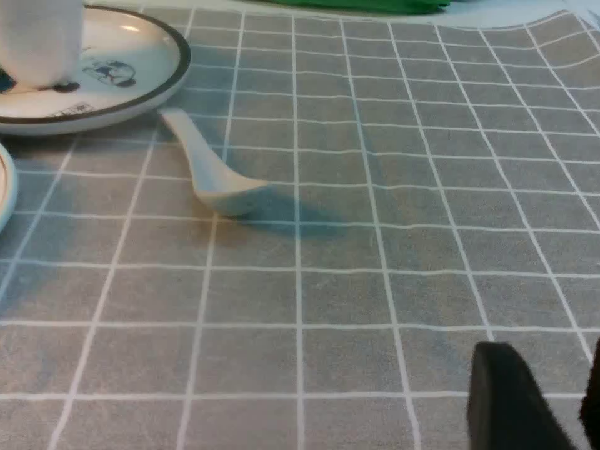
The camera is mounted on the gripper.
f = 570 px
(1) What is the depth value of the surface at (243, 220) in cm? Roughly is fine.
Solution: 33
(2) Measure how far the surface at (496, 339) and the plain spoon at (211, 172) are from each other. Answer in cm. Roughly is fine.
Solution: 19
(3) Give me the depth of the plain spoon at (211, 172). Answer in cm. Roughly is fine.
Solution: 35
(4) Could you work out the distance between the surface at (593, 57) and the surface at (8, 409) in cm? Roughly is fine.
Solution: 52
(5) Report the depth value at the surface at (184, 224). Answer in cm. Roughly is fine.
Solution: 32
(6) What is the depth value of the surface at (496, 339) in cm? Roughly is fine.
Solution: 27
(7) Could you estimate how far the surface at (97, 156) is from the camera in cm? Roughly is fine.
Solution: 36
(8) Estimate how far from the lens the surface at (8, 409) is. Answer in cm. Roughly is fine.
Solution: 24
